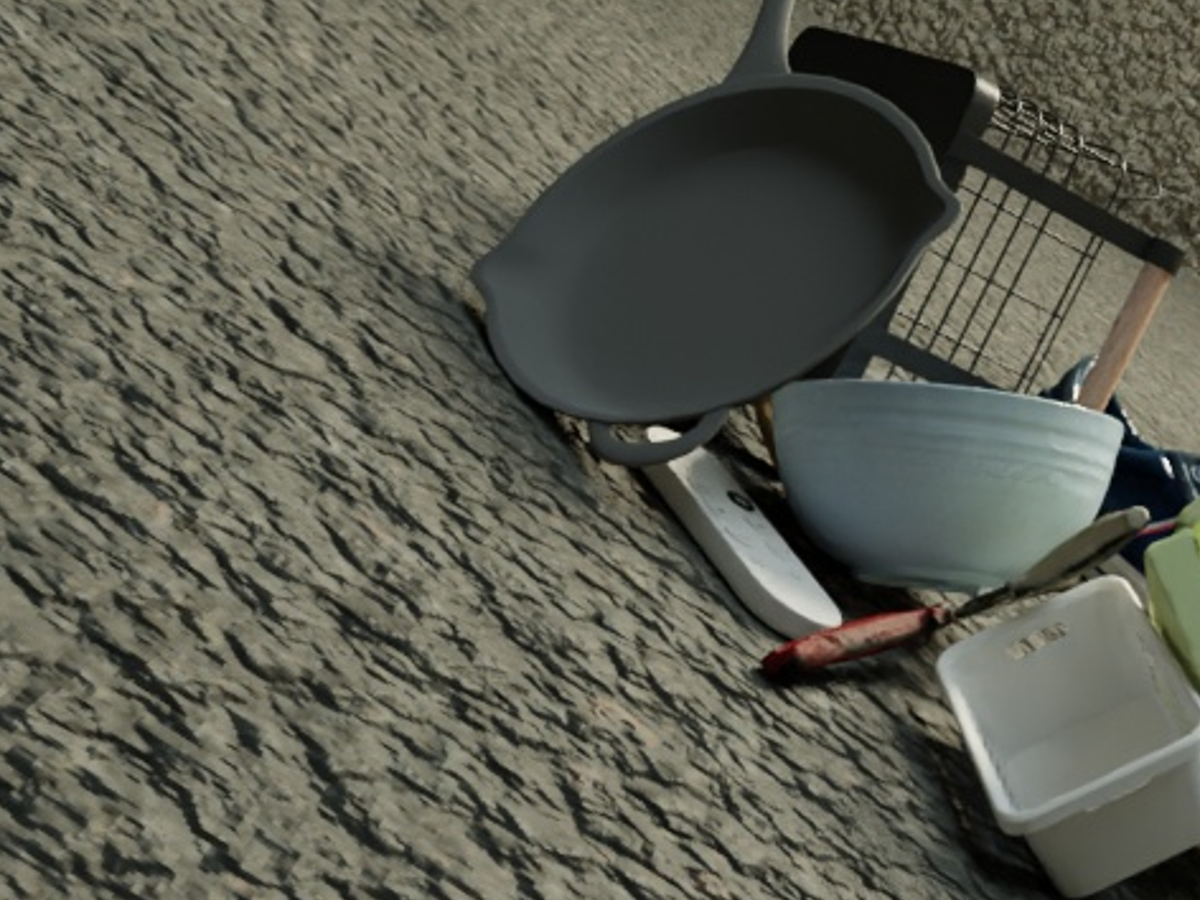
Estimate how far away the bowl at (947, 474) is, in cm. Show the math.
Edge pixels: (772, 434), (1116, 460)
Actual size ≈ 14.5 cm
Size in the image = √((1116 − 772)² + (460 − 434)²) = 345 px
Focal length ≈ 2330 px
Depth = focal length × actual size / size in the image = 2330 × 14.5 / 345 = 97.9 cm
